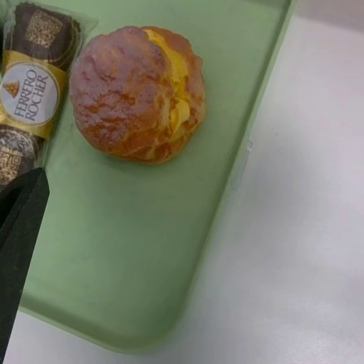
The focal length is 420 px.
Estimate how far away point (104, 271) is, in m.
0.252
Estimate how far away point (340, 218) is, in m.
0.238
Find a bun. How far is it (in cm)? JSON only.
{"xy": [134, 93], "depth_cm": 20.5}
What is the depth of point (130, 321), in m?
0.246
